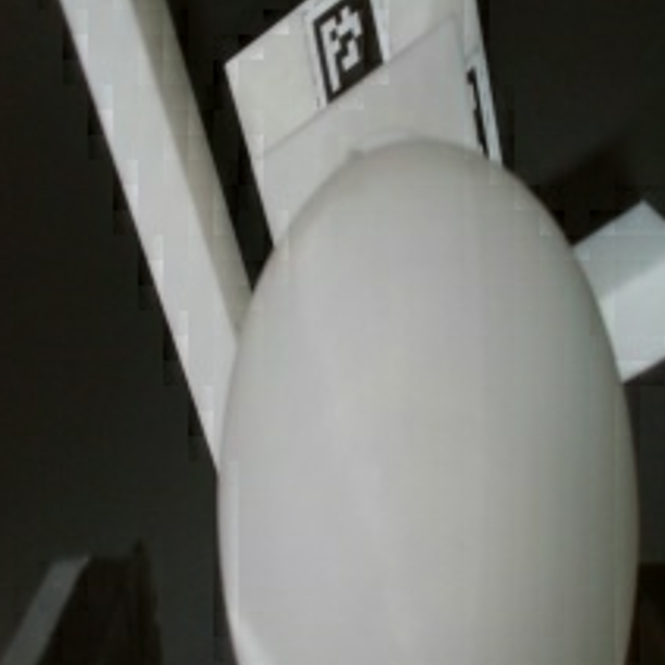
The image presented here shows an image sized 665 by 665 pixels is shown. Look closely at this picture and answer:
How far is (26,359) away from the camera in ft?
0.710

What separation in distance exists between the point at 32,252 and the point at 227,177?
8.3cm

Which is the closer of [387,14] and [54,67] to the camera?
[387,14]

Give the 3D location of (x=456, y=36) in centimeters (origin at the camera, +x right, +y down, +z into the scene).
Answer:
(3.1, -4.2, 12.3)

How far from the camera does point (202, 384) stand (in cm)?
18.5

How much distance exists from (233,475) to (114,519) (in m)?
0.192

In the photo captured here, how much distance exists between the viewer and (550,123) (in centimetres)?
18.7

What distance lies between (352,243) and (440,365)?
0.047 ft

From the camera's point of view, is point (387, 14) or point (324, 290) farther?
point (387, 14)

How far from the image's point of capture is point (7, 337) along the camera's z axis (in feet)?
0.704

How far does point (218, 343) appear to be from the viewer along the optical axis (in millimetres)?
181

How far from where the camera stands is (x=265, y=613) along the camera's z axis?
0.203 ft

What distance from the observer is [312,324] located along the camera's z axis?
0.197 feet

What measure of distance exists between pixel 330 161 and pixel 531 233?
7.6cm

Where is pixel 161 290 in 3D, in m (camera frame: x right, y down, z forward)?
(-0.060, -0.008, 0.176)

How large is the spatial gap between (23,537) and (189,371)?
0.117 metres

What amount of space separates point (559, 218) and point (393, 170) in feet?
0.507

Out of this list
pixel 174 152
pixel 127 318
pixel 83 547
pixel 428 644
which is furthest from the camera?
pixel 83 547

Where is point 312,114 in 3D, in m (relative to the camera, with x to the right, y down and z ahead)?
(-0.007, -0.043, 0.175)

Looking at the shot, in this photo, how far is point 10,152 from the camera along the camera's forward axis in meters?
0.197

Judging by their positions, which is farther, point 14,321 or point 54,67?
point 14,321

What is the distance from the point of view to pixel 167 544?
23.5 centimetres

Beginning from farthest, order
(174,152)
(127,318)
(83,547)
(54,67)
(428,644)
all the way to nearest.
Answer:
(83,547) → (127,318) → (54,67) → (174,152) → (428,644)
